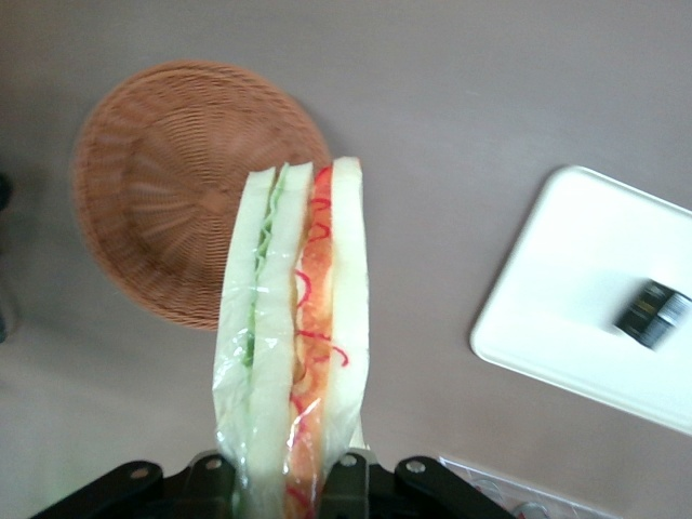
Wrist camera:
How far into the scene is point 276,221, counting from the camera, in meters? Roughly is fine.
~0.14 m

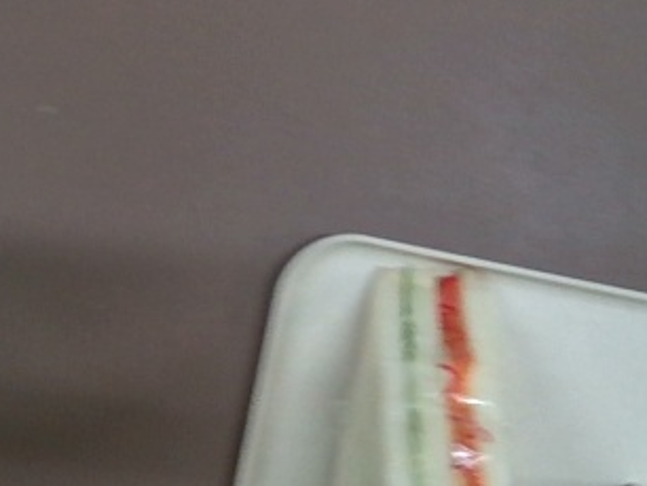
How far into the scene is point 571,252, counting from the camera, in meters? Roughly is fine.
~0.40 m

